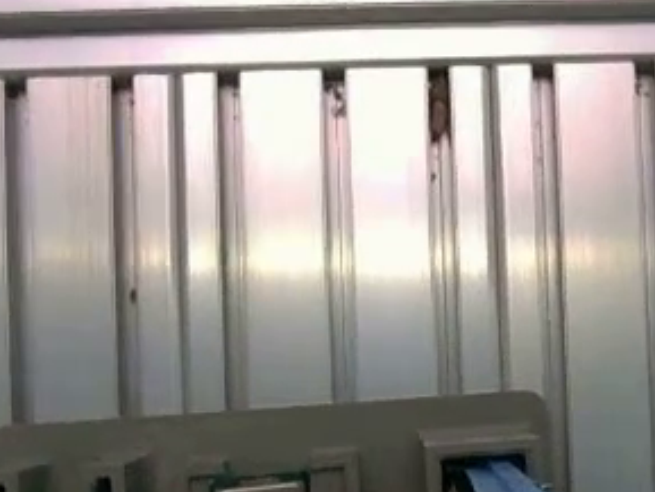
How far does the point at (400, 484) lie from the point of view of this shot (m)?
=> 0.320 m
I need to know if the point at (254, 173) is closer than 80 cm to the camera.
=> Yes
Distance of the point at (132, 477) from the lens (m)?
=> 0.317 m
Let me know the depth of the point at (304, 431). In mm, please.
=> 327 mm
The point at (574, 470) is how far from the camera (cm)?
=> 32.3 cm
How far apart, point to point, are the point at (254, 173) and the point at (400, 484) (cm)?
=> 12.9 cm
